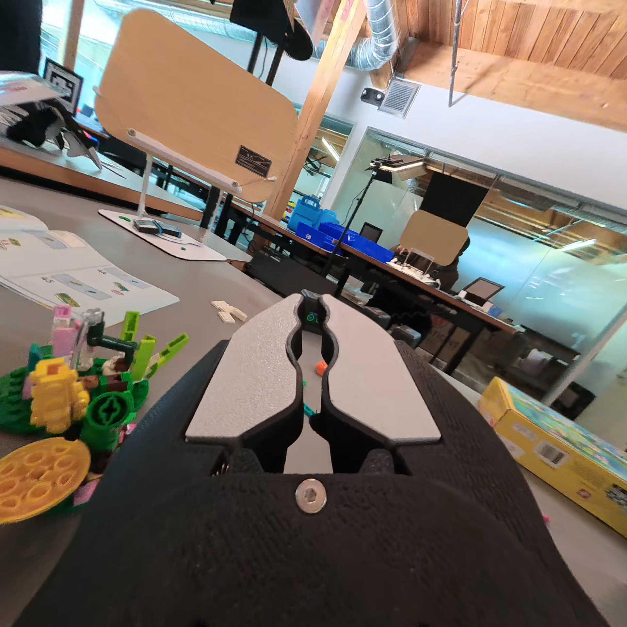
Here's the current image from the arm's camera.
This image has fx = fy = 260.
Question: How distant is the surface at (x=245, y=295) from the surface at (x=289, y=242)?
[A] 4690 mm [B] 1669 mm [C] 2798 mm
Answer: [B] 1669 mm

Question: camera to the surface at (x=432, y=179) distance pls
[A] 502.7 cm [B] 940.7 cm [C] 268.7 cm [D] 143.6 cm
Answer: [D] 143.6 cm

